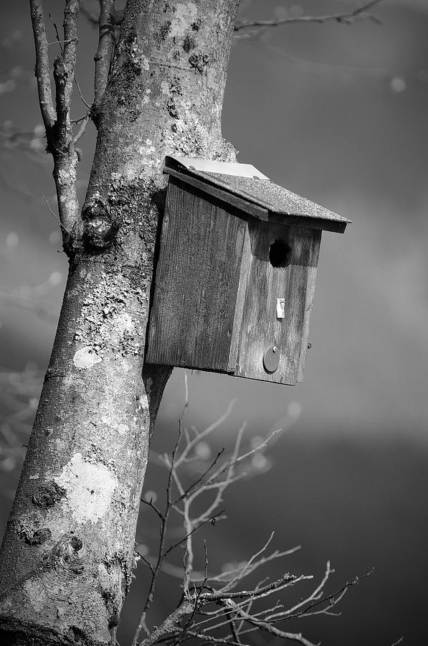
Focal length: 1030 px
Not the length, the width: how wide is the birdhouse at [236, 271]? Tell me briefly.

Roughly 0.20 m.

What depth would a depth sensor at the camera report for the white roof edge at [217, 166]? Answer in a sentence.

I'd estimate 1.33 m.

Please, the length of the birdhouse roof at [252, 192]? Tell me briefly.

Best guess, 0.24 m.

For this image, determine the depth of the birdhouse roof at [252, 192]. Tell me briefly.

Somewhere near 1.30 m.

